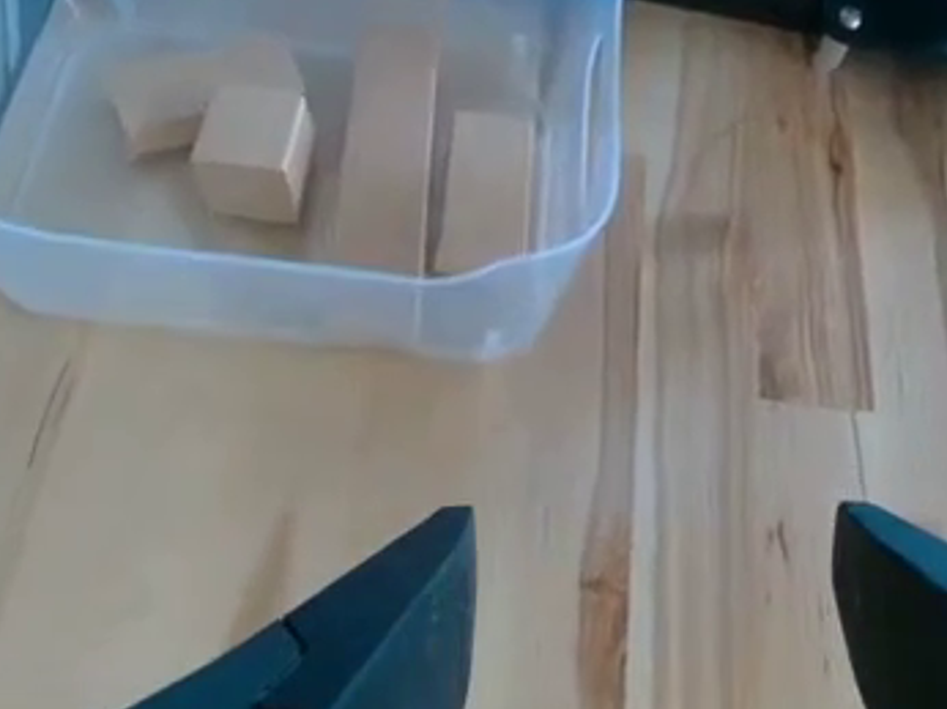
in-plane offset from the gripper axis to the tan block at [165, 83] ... left 15.1 centimeters, up 4.7 centimeters
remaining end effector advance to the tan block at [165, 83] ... 21.8 centimeters
